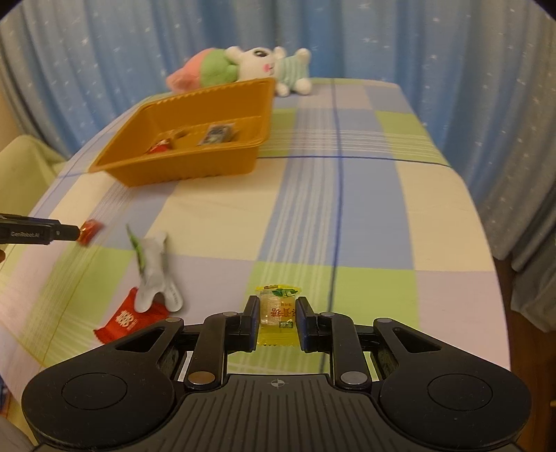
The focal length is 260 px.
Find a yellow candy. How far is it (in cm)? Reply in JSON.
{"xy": [278, 315], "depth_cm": 13.5}
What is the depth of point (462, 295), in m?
0.19
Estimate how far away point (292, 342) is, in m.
0.14
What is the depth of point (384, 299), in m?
0.20
